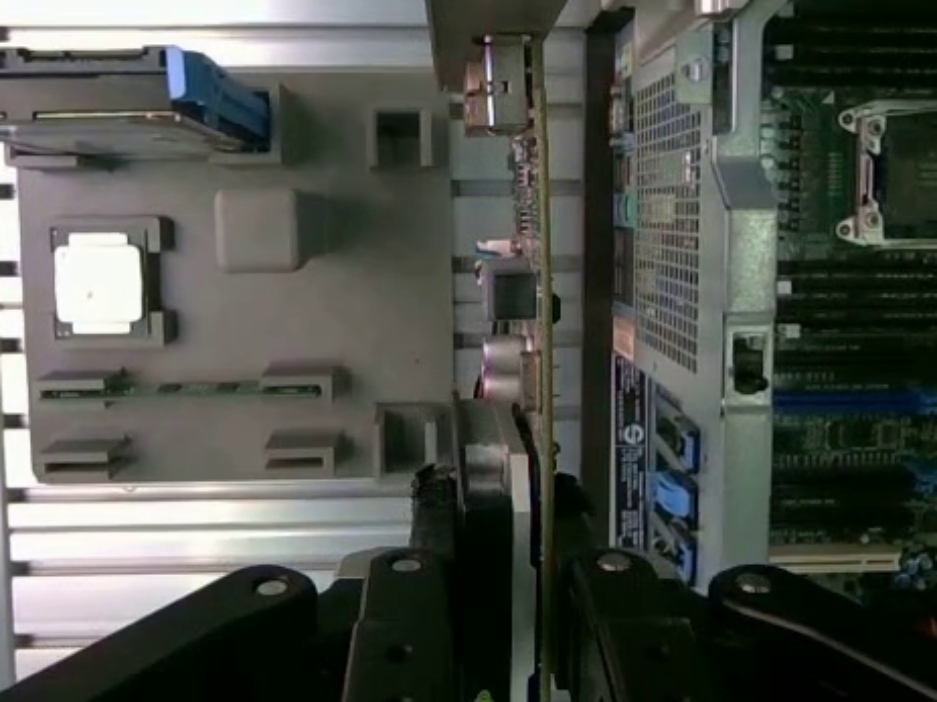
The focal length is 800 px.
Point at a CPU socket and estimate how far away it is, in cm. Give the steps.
Pixel: (933, 160)
Endpoints: (930, 102), (930, 247)
Size in pixels = 247 − 102 = 145 px
Physical size ≈ 7.4 cm
Distance from the camera = focal length × physical size ÷ size in pixels = 800 × 7.4 ÷ 145 = 40.8 cm
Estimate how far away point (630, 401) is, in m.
0.404
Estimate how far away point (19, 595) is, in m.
0.419
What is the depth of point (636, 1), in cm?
34.6
